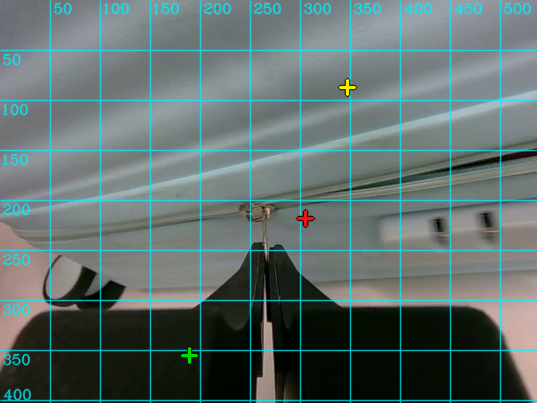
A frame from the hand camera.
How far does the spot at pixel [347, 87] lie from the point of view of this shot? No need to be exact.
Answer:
Roughly 12 centimetres.
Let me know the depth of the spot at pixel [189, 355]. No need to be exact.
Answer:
Roughly 3 centimetres.
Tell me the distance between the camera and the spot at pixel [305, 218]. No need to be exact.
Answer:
Roughly 17 centimetres.
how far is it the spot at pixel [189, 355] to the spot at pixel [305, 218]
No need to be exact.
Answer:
Roughly 14 centimetres.
